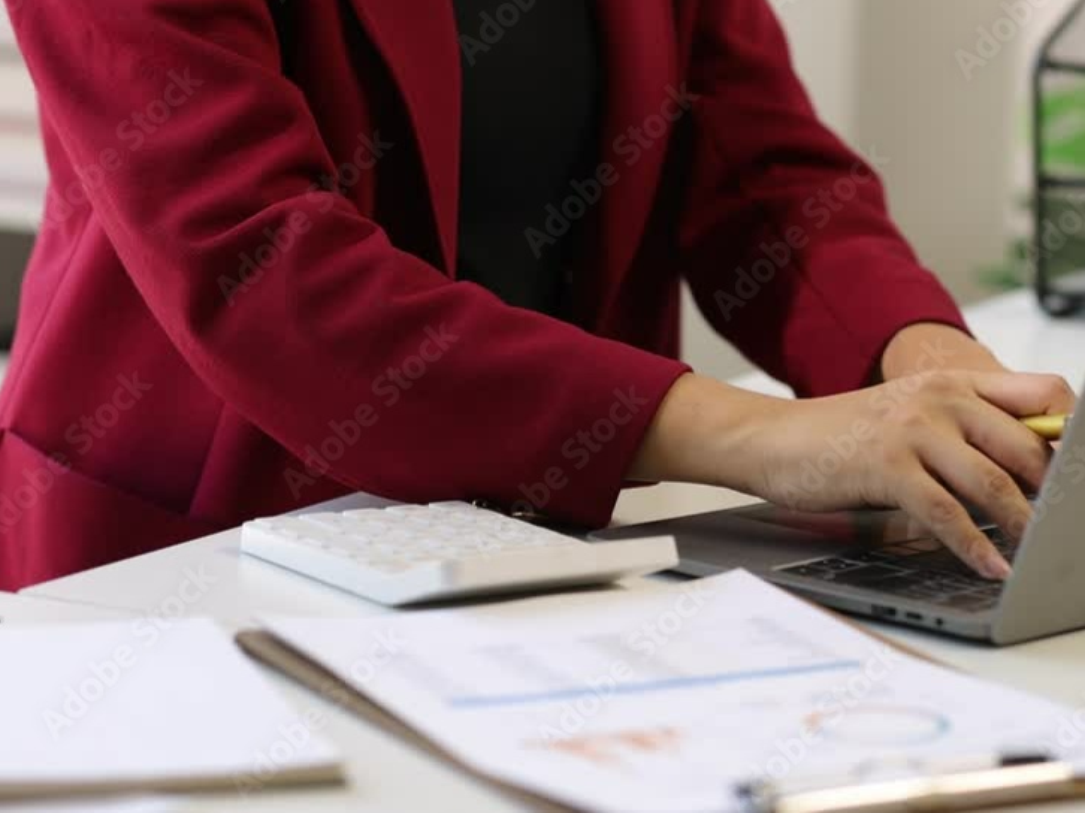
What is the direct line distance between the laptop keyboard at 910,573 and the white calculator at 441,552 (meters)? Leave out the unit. 0.20
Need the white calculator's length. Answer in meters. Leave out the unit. 0.18
